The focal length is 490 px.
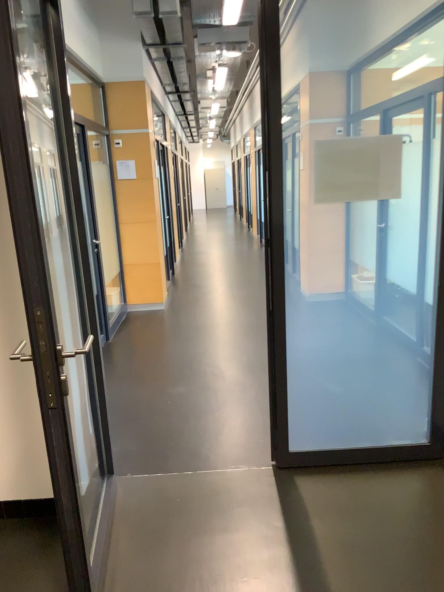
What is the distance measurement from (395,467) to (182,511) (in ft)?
3.78

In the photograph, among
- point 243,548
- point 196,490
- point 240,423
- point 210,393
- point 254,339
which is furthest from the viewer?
point 254,339

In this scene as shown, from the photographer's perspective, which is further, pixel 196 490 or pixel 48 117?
pixel 196 490

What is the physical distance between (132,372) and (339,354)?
210 centimetres

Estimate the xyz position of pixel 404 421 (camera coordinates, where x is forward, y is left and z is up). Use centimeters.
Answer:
(304, -114, -81)

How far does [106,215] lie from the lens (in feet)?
16.3

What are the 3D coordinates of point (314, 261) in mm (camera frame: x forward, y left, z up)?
(2428, -461, 139)

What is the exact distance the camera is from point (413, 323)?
2.51m

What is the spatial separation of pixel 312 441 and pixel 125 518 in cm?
108

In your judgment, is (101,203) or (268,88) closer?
(268,88)

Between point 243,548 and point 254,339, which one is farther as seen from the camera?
point 254,339

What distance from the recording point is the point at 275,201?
224 centimetres

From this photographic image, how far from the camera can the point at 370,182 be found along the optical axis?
2.35 m

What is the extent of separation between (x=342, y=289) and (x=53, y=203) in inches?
56.3

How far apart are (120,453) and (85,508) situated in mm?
548

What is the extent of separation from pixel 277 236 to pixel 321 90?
0.69 m

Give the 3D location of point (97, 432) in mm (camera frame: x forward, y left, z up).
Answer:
(2525, 636, -734)

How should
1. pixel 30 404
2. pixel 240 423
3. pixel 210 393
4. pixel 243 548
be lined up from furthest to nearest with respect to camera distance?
pixel 210 393
pixel 240 423
pixel 30 404
pixel 243 548

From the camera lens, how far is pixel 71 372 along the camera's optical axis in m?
2.36

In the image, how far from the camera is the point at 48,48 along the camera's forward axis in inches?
84.7

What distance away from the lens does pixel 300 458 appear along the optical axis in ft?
8.81

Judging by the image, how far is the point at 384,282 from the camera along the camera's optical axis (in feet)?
8.07

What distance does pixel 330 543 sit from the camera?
211 centimetres
